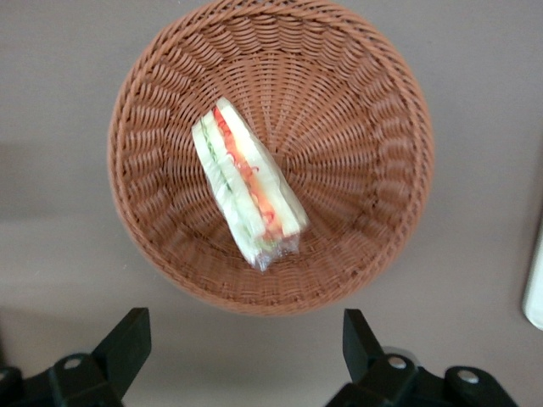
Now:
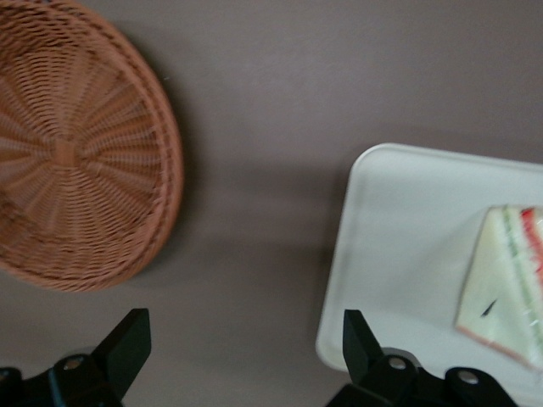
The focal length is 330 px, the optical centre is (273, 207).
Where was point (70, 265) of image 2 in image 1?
[285, 285]
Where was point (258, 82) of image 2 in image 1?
[469, 61]
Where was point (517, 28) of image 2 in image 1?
out of view
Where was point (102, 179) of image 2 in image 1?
[307, 187]
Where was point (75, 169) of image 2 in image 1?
hidden
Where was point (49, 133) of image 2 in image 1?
hidden
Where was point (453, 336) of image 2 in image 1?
out of view
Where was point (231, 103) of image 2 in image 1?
[441, 87]
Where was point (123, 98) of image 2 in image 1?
[334, 97]
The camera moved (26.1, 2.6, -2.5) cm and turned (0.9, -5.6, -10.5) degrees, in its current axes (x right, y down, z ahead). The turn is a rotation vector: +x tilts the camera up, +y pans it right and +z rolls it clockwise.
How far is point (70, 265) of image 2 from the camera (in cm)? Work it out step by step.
Same point in image 1: (285, 285)
Lens distortion: small
Corrected for the turn = (285, 285) rotated by (-0.9, 5.6, 10.5) degrees = (302, 295)
Shift in x = 302 - 70 = 232 px
Pixels from centre = 302 - 273 = 29 px
Depth = (focal length · move right - pixels from centre · move ahead) / shift = (330 · 26.1 - 29 · (-2.5)) / 232 = (8613 - (-72.5)) / 232 = 8685.5 / 232 = 37.4 cm
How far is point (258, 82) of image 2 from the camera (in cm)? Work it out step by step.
Same point in image 1: (469, 61)
Lens distortion: small
Corrected for the turn = (469, 61) rotated by (-0.9, 5.6, 10.5) degrees = (539, 101)
Shift in x = 539 - 258 = 281 px
Pixels from centre = 539 - 273 = 266 px
Depth = (focal length · move right - pixels from centre · move ahead) / shift = (330 · 26.1 - 266 · (-2.5)) / 281 = (8613 - (-665)) / 281 = 9278 / 281 = 33.0 cm
